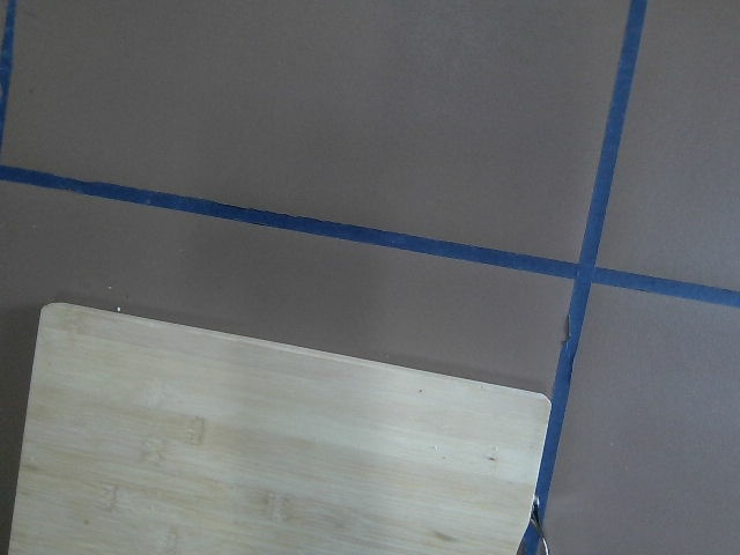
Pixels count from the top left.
the depth at the spot at pixel (x=23, y=149)? Answer in a sentence.

By my estimate, the spot at pixel (x=23, y=149) is 36 cm from the camera.

Depth estimate for the spot at pixel (x=121, y=164), please. Answer in a sentence.

The camera is separated from the spot at pixel (x=121, y=164) by 36 cm.

How far off is the spot at pixel (x=172, y=348) from whoever took this picture? Answer in a sentence.

From the lens, the spot at pixel (x=172, y=348) is about 35 cm away.

How far does the camera sit from the spot at pixel (x=195, y=387)? Answer in a sentence.

Along the camera's viewing axis, the spot at pixel (x=195, y=387) is 35 cm out.

What depth would a depth sensor at the camera report for the spot at pixel (x=50, y=324)? Answer in a sentence.

From where the picture was taken, the spot at pixel (x=50, y=324) is about 35 cm away.

The spot at pixel (x=121, y=164) and the spot at pixel (x=623, y=376): distance? Answer in a sentence.

Taking depth into account, the spot at pixel (x=121, y=164) and the spot at pixel (x=623, y=376) are 36 cm apart.

